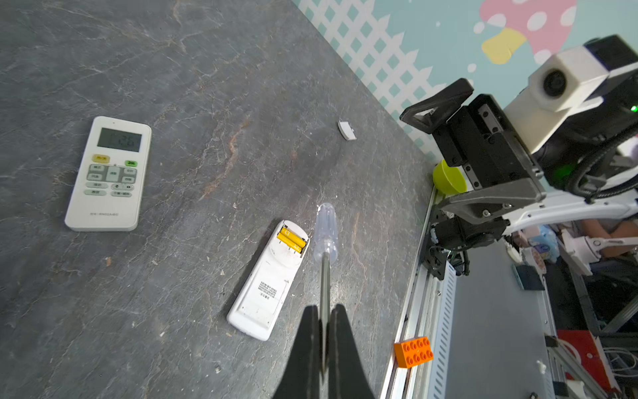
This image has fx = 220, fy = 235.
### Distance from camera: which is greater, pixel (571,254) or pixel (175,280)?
Pixel (571,254).

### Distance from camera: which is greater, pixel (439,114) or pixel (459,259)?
Pixel (459,259).

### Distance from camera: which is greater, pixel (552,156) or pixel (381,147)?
Pixel (381,147).

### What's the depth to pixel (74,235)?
226 millimeters.

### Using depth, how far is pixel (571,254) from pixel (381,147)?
1127 millimeters.

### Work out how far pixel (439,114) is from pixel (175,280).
355 millimeters.

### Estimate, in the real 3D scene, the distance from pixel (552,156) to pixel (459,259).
362 millimeters.

